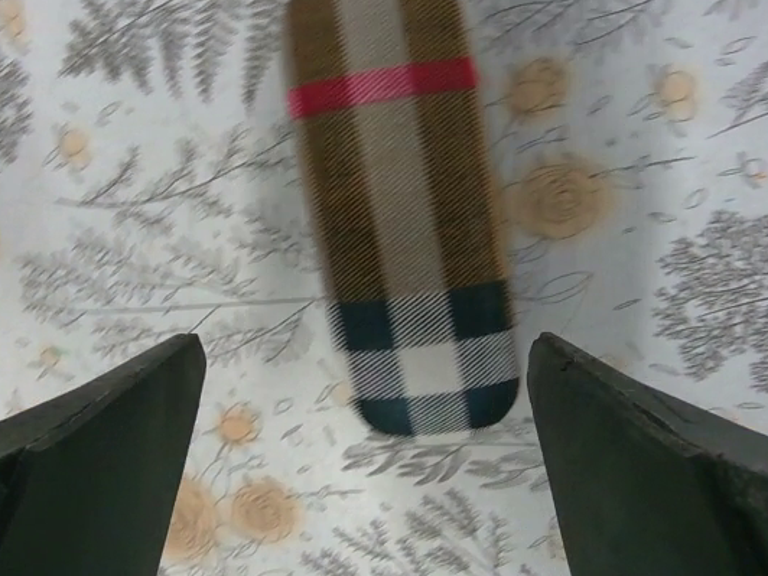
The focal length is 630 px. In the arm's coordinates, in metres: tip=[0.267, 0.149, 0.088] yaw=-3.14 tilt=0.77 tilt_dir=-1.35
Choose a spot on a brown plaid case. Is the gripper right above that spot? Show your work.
Brown plaid case: at (383, 98)
Spot straight below the gripper: (396, 309)
Error right in the image ≈ -0.004 m
Error up in the image ≈ 0.064 m
Image right, in the arm's axes = (cos(yaw), sin(yaw)) = (cos(-3.14), sin(-3.14)) = (-1.000, -0.002)
Image up, in the arm's axes = (-sin(yaw), cos(yaw)) = (0.002, -1.000)
Move = error right × image right + error up × image up = -0.004 × (-1.000, -0.002) + 0.064 × (0.002, -1.000) = (0.004, -0.064) m
New position = tip + move = (0.267, 0.149) + (0.004, -0.064) = (0.271, 0.085) m
Distance to move = √(0.004² + (-0.064)²) = 0.064 m
Lined up (within 0.02 m)? 0.064 ≥ 0.02, so no
